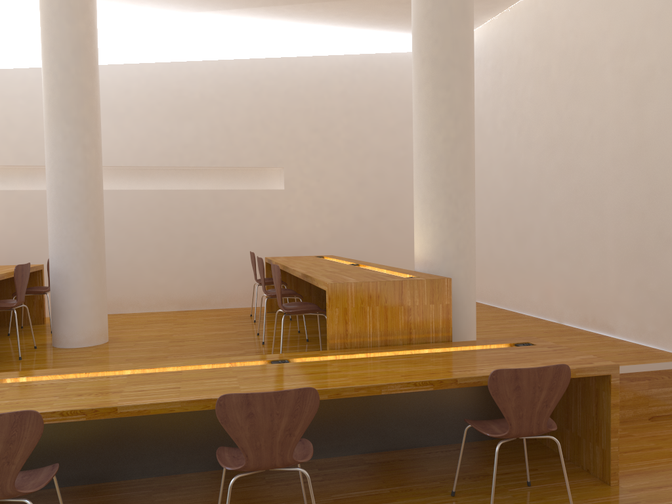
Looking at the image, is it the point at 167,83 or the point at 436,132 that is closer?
the point at 436,132

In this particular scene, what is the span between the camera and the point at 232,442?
3153 mm

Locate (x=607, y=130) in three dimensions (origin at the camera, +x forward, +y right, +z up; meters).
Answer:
(4.70, 2.19, 0.98)

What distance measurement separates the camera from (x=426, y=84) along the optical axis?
394cm

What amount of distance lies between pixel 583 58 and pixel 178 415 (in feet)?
14.1

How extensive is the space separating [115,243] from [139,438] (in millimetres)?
3866

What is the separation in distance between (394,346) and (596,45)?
127 inches

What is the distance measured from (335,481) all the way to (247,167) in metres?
4.55

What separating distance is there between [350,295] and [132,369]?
1.22 m

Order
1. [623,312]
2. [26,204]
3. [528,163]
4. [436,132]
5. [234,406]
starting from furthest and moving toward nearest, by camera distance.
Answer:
[26,204], [528,163], [623,312], [436,132], [234,406]

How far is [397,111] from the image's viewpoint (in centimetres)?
717

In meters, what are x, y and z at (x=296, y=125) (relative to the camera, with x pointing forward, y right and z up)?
(6.89, -0.46, 1.50)

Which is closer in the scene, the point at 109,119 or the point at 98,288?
the point at 98,288

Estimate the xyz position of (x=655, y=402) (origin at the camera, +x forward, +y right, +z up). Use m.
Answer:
(3.82, 2.09, -0.99)

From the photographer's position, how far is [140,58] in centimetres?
658

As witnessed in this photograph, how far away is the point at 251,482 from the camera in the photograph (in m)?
2.98

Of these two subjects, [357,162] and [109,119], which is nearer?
[109,119]

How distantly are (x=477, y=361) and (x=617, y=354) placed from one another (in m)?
1.71

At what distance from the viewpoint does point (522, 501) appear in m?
2.72

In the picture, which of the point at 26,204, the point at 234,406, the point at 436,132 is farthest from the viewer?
the point at 26,204

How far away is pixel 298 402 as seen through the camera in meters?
2.19

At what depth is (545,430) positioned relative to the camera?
2.53 metres

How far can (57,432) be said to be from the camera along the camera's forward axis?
2.95m
